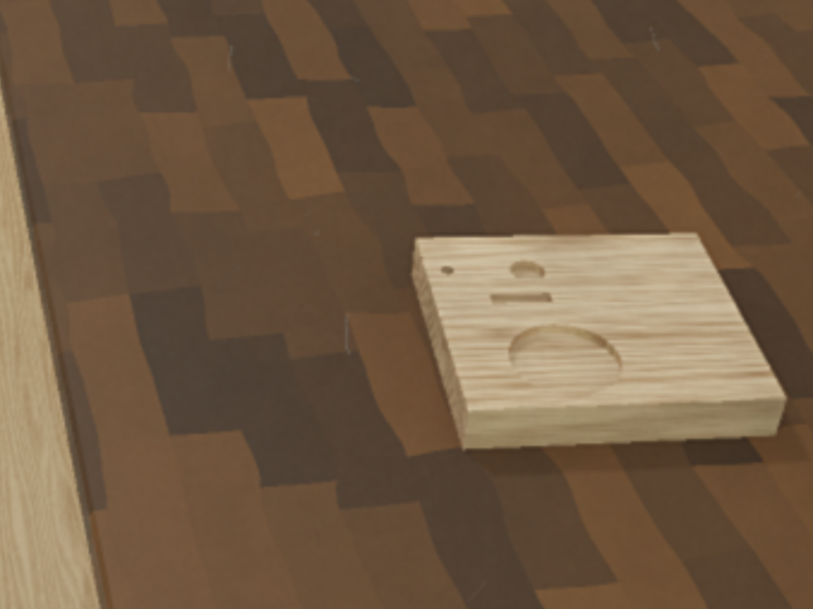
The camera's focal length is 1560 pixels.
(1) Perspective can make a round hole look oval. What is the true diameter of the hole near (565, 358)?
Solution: Roughly 4.6 centimetres
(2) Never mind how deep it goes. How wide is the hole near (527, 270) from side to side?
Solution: Roughly 1.6 centimetres
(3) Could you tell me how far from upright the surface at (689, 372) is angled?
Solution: Roughly 90°
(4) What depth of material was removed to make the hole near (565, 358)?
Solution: Roughly 0.4 centimetres
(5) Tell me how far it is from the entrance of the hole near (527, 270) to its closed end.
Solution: Roughly 0.5 centimetres
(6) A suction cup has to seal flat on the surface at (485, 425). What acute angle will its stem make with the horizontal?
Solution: Roughly 0°
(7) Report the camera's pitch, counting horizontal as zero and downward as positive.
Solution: Roughly 35°
